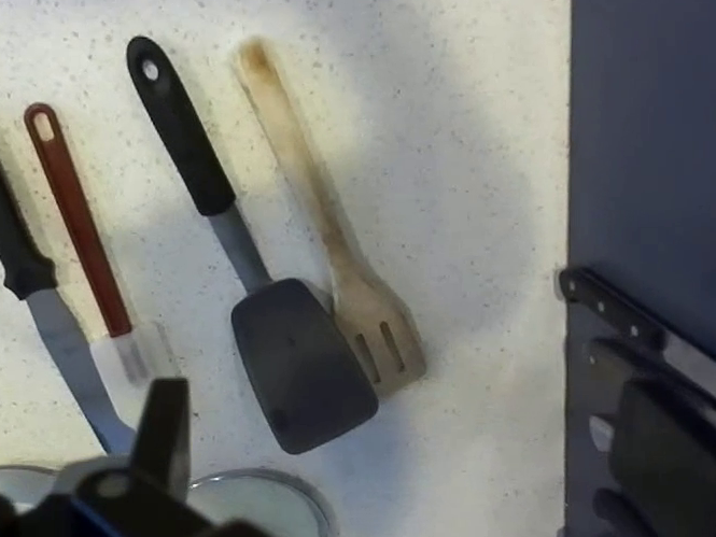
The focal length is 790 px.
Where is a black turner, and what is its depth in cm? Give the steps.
Pixel: (313, 390)
Opposite edges: (127, 51), (337, 436)
Size in the image = sqrt((337 - 127)^2 + (436 - 51)^2) = 439 px
Actual size ≈ 29.0 cm
Depth = focal length * actual size / size in the image = 790 * 29.0 / 439 = 52.2 cm
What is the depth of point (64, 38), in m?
0.475
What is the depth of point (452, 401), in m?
0.632
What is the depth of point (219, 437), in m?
0.593
